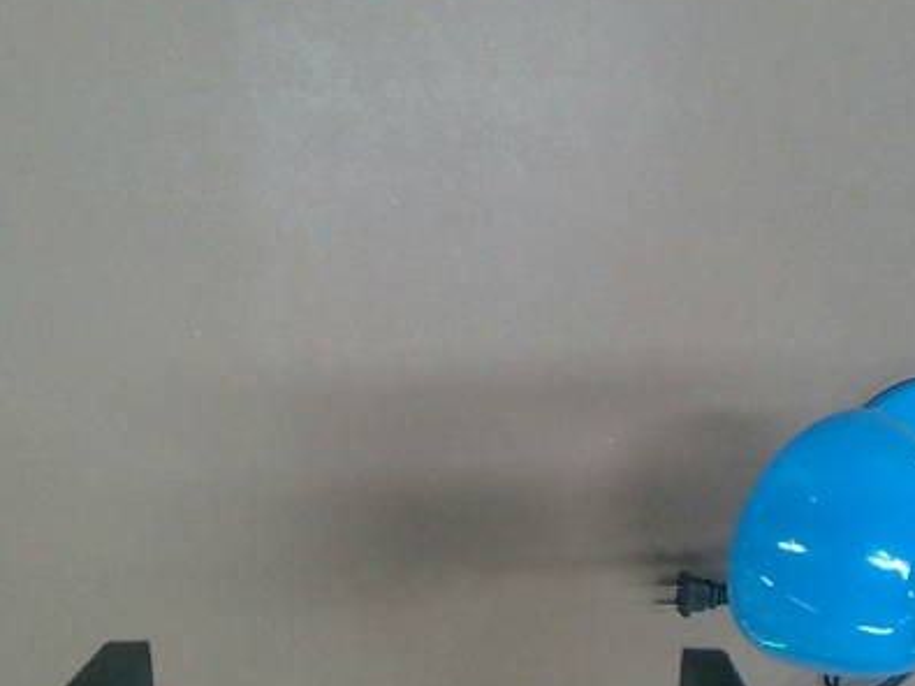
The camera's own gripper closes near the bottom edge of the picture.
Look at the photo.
The blue desk lamp closer than 0.4m to the fingertips?
A. Yes B. No
A

